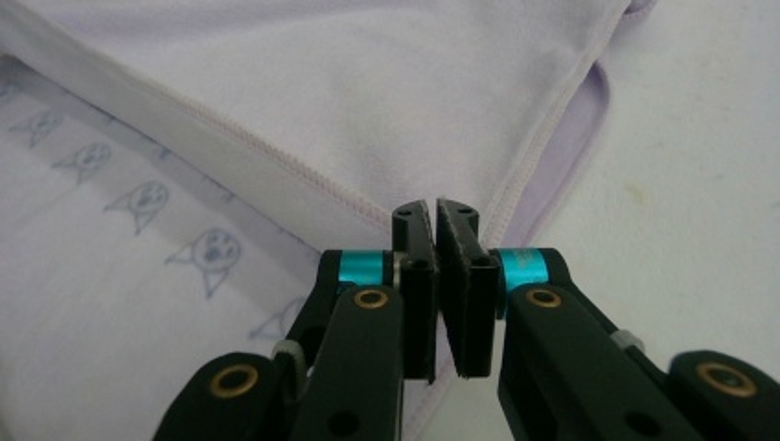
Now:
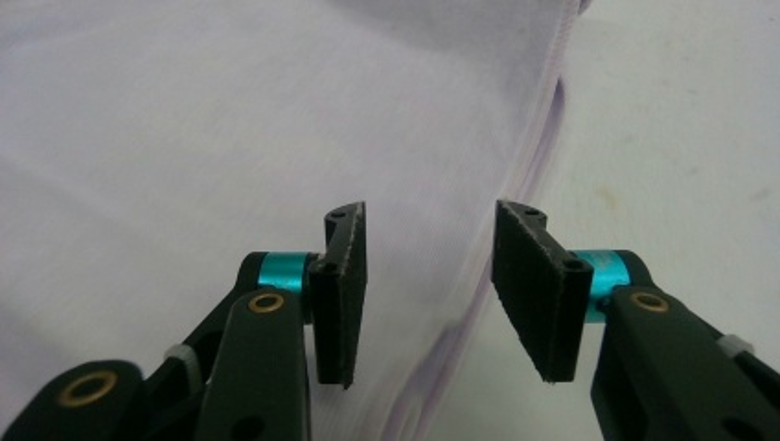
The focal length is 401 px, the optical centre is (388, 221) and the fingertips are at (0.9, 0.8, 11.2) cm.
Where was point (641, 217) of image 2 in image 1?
[665, 213]
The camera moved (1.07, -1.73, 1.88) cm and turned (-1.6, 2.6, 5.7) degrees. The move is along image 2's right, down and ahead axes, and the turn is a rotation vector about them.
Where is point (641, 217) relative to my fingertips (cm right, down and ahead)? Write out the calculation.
Same point in image 1: (665, 213)
Lens distortion: small
Corrected for the turn = (665, 213) rotated by (1.6, -2.6, -5.7) degrees = (637, 176)
Parallax in y = 176 − 217 = -41 px
Pixels from centre = 176 − 221 = -45 px
Depth = (focal length × move down − pixels from centre × move ahead) / parallax = (401 × (-1.73) − (-45) × 1.88) / (-41) = (-693.73 − (-84.6)) / (-41) = -609.13 / (-41) = 14.9 cm
Right of the camera = (x − centre x) × depth / focal length = (641 − 388) × 14.9 / 401 = 9.4 cm
Down from the camera = (y − centre y) × depth / focal length = (217 − 221) × 14.9 / 401 = -0.1 cm
From the fingertips = (right, down, depth) − fingertips = (9.4, -0.1, 14.9) − (0.9, 0.8, 11.2) = (8.5, -0.9, 3.7) cm
Between the fingers? no
